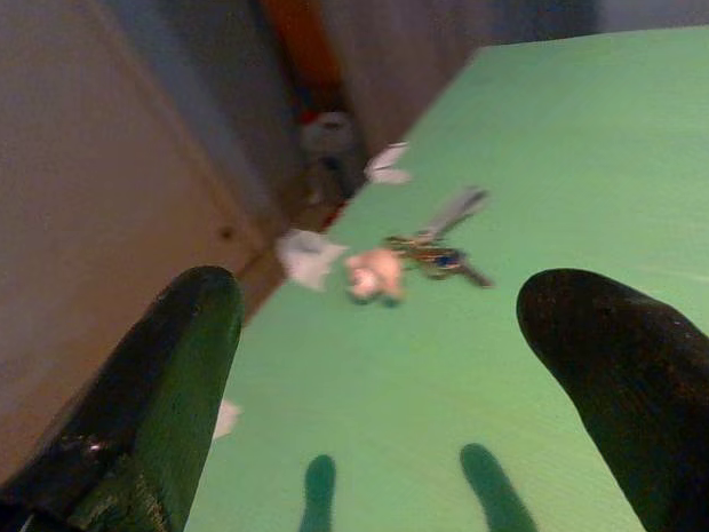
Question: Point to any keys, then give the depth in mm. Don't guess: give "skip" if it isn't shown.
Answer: (x=420, y=256), 295 millimeters

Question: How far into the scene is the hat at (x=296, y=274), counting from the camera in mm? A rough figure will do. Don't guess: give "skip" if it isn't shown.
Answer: skip

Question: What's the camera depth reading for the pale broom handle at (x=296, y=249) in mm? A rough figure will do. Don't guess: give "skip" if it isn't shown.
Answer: skip

